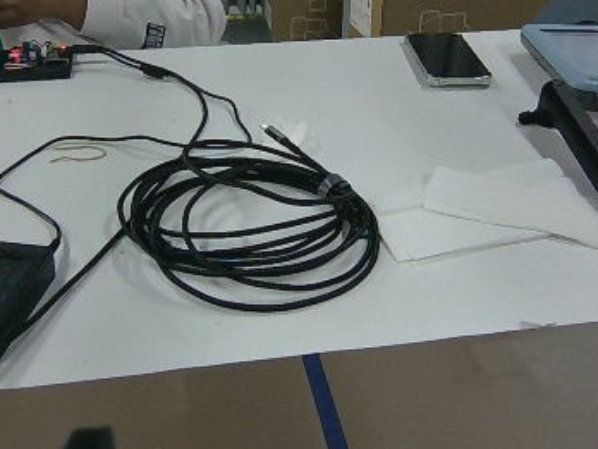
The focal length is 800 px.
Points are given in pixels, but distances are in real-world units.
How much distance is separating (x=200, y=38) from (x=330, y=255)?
71.7 centimetres

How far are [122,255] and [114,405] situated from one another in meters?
0.253

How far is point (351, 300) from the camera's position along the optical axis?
623 mm

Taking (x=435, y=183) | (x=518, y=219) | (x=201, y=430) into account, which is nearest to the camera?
(x=201, y=430)

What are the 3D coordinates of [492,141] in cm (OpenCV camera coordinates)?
(20.3, -8.7, 83.7)

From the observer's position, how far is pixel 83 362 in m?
0.564

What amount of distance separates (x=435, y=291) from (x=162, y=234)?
0.756 ft

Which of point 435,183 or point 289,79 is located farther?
point 289,79

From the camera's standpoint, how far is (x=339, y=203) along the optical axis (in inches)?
27.80

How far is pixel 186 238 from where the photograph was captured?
655 mm

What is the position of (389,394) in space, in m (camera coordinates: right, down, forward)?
(0.048, 0.090, 0.437)

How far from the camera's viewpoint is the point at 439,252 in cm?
67.5

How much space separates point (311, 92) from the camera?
0.938 meters

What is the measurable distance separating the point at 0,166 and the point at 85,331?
0.277m

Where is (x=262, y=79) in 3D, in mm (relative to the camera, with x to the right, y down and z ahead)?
(-45, -176, 967)

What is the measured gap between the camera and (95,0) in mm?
1161

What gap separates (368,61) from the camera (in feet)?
3.354

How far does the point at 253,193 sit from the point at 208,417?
0.342 metres

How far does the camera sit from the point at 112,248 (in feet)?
2.207

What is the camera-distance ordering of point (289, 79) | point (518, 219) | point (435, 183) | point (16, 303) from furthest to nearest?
point (289, 79), point (435, 183), point (518, 219), point (16, 303)

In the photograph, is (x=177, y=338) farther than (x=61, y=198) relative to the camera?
No

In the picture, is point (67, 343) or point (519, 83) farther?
point (519, 83)

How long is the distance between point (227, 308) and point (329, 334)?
0.080m
